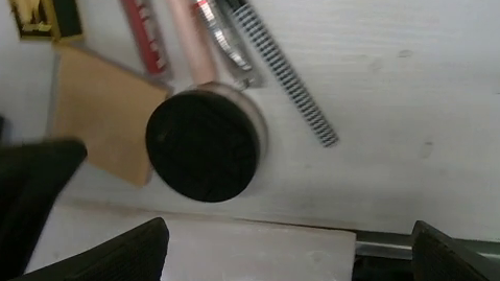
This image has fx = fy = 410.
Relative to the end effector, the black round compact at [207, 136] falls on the left.
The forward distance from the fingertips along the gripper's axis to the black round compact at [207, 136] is 7 centimeters.
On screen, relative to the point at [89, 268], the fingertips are higher.
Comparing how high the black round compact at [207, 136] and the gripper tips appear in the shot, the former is higher.
